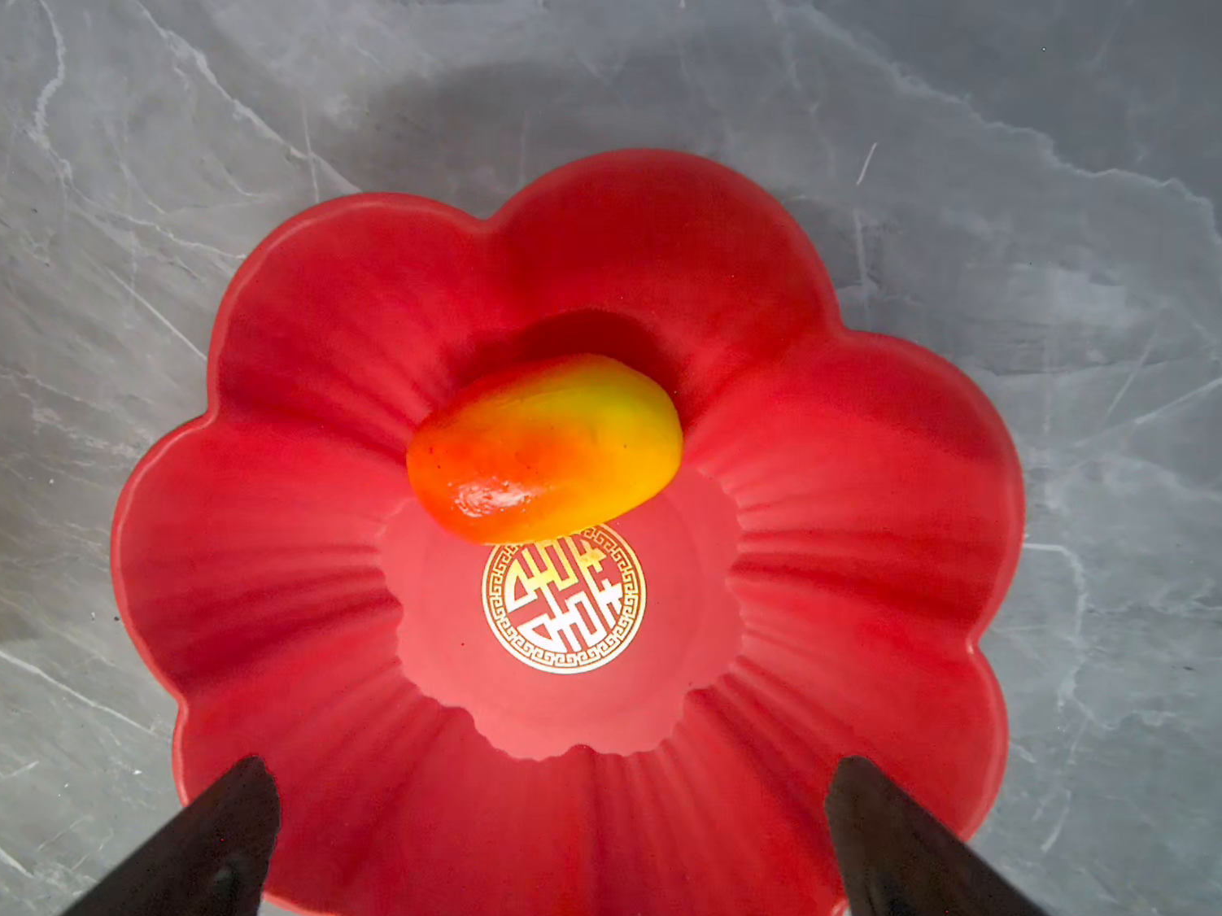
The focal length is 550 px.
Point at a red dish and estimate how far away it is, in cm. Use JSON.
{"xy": [553, 767], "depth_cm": 21.5}
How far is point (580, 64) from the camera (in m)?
0.166
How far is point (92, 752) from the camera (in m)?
0.237
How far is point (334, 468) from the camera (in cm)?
17.9
